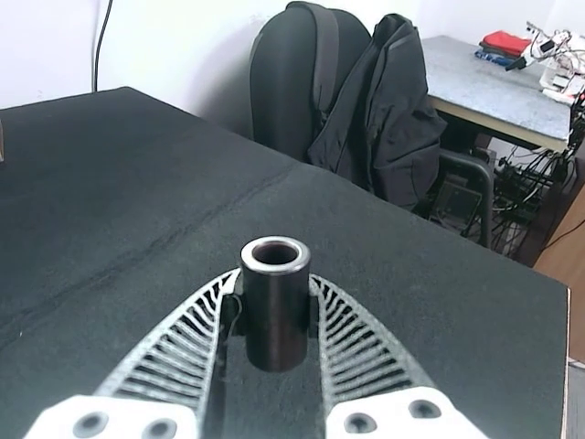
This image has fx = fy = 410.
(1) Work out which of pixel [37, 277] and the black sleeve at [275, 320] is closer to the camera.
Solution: The black sleeve at [275, 320] sits closer.
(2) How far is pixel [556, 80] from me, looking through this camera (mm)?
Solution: Maybe 1106 millimeters.
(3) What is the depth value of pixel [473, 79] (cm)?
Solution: Roughly 116.9 centimeters.
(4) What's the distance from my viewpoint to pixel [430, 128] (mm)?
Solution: Its depth is about 908 millimeters.
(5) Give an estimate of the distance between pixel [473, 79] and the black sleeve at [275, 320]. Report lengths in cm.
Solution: That's roughly 124.1 centimeters.
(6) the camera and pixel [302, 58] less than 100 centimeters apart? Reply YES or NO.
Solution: YES
